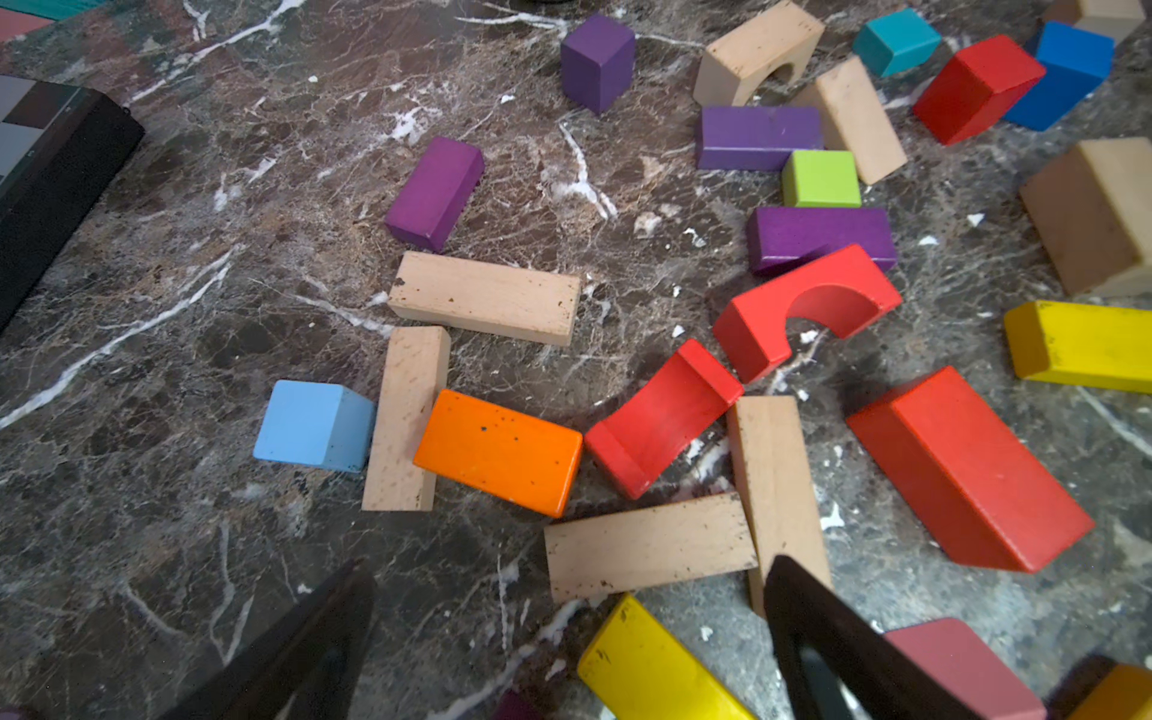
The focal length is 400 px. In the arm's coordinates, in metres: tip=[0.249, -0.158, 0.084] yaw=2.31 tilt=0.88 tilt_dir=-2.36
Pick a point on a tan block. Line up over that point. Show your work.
Tan block: at (648, 545)
Going straight down, the gripper lands at: (575, 561)
Error right in the picture ≈ 0.027 m
Error up in the picture ≈ 0.006 m
Picture right, in the arm's axes = (cos(yaw), sin(yaw)) = (cos(2.31), sin(2.31)) = (-0.674, 0.739)
Picture up, in the arm's axes = (-sin(yaw), cos(yaw)) = (-0.739, -0.674)
Move = error right * picture right + error up * picture up = 0.027 * (-0.674, 0.739) + 0.006 * (-0.739, -0.674) = (-0.023, 0.016) m
Target = tip + move = (0.249, -0.158) + (-0.023, 0.016) = (0.226, -0.142) m
Distance to move = sqrt((-0.023)^2 + 0.016^2) = 0.028 m
Already lined up (within 0.02 m)? 0.028 >= 0.02, so no
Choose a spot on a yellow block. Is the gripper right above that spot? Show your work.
Yellow block: at (648, 671)
Going straight down, the gripper lands at: (575, 561)
Error right in the picture ≈ 0.025 m
Error up in the picture ≈ -0.031 m
Picture right, in the arm's axes = (cos(yaw), sin(yaw)) = (cos(2.31), sin(2.31)) = (-0.674, 0.739)
Picture up, in the arm's axes = (-sin(yaw), cos(yaw)) = (-0.739, -0.674)
Move = error right * picture right + error up * picture up = 0.025 * (-0.674, 0.739) + (-0.031) * (-0.739, -0.674) = (0.006, 0.039) m
Target = tip + move = (0.249, -0.158) + (0.006, 0.039) = (0.255, -0.119) m
Distance to move = sqrt(0.006^2 + 0.039^2) = 0.039 m
Lined up (within 0.02 m)? 0.039 >= 0.02, so no
